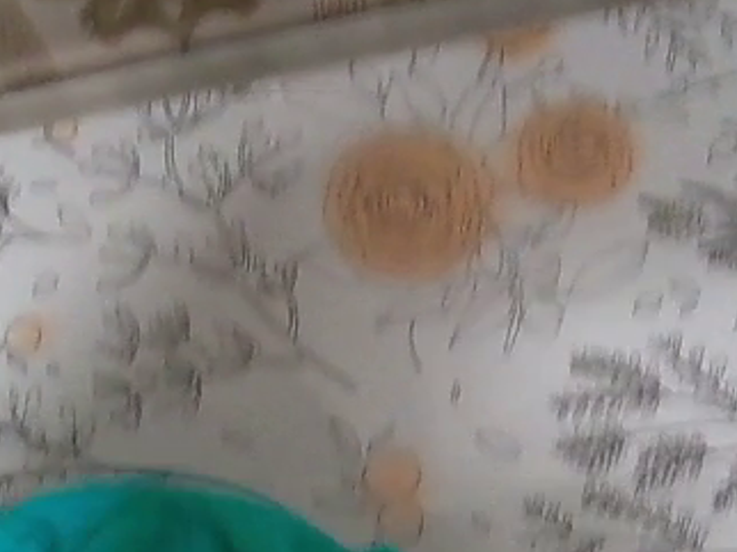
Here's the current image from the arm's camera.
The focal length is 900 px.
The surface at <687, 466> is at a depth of 19.7 centimeters.
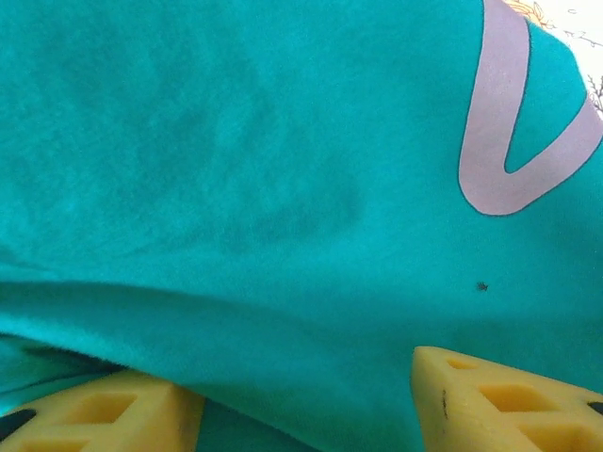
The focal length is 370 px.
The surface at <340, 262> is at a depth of 9.6 centimeters.
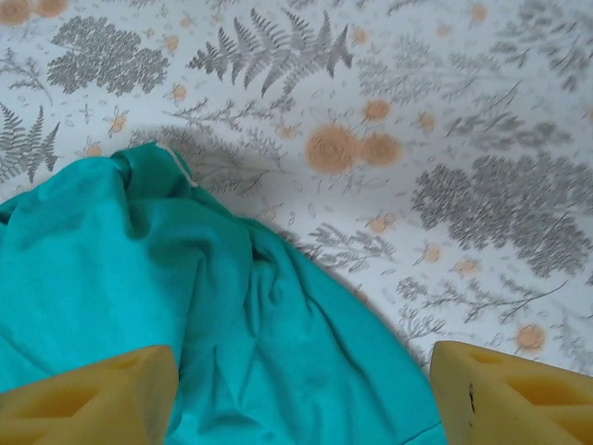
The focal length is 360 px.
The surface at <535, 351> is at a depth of 26.5 centimeters.
